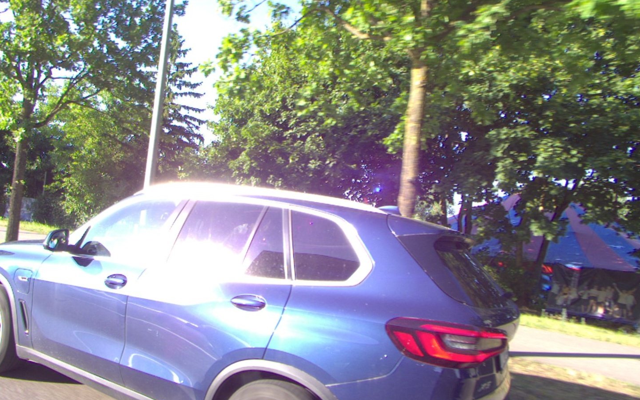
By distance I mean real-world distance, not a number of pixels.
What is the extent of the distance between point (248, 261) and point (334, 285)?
73 cm

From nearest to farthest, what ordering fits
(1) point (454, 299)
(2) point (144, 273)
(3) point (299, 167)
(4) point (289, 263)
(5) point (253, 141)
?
(1) point (454, 299)
(4) point (289, 263)
(2) point (144, 273)
(3) point (299, 167)
(5) point (253, 141)

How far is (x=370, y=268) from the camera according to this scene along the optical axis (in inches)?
90.5

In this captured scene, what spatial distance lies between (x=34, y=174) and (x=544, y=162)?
101 ft

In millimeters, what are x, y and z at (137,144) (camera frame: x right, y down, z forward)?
(-10530, -3074, 24738)

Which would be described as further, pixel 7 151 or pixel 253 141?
pixel 7 151

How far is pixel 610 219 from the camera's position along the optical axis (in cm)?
1265

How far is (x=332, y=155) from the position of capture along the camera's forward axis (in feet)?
50.1

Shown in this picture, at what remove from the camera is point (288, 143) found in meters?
16.3

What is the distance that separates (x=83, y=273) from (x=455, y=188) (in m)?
11.1

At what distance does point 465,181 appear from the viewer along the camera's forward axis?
12637mm

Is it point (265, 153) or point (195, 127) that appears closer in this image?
point (265, 153)

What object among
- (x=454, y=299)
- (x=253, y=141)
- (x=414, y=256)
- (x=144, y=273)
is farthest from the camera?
(x=253, y=141)

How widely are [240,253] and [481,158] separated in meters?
10.6

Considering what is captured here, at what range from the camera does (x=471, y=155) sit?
12748mm

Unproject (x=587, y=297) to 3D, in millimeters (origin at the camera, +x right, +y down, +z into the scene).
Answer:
(9366, 3310, 16011)

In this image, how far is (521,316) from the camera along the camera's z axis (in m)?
1.94

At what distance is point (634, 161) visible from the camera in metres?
12.1

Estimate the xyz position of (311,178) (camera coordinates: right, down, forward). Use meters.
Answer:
(-0.35, -0.71, 15.74)

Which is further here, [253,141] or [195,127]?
[195,127]

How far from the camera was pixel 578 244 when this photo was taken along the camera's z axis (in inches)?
906

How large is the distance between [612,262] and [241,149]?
1781 centimetres

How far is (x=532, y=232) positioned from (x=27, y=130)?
14.1 meters
